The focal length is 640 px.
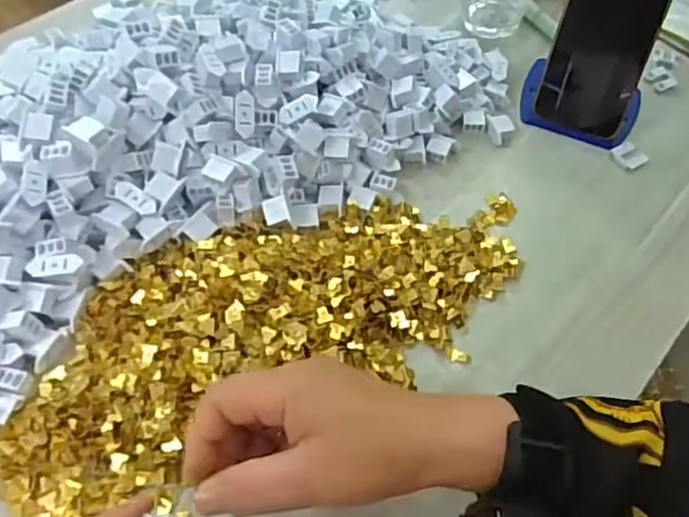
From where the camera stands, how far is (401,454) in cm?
29.6

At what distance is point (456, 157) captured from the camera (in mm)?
527

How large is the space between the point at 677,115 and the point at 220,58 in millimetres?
397

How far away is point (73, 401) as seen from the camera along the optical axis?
0.401 metres

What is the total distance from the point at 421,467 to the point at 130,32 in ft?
1.256

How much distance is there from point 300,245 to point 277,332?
0.072 meters

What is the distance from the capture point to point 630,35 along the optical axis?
0.475 m

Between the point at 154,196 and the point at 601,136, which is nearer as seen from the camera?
the point at 154,196

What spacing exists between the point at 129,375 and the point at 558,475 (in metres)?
0.259

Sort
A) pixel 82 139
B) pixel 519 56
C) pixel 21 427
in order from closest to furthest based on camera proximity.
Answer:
pixel 21 427 → pixel 82 139 → pixel 519 56

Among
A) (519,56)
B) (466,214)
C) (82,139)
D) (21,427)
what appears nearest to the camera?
(21,427)

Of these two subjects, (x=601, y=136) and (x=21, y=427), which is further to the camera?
(x=601, y=136)

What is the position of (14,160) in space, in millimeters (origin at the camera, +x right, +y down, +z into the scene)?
(-212, -64, 450)

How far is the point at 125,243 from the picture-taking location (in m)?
0.459

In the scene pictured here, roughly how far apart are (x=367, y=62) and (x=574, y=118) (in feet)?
0.589

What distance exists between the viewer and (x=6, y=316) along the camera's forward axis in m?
0.423

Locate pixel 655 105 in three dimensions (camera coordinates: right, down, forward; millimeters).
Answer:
(287, -142, 554)

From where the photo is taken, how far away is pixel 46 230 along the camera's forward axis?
17.90 inches

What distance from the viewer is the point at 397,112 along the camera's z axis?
0.509 metres

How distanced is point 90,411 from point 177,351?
5.7 centimetres

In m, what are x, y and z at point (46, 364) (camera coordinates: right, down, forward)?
(-0.181, 0.065, 0.426)

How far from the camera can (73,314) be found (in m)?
0.442

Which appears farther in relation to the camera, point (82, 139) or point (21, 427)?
point (82, 139)
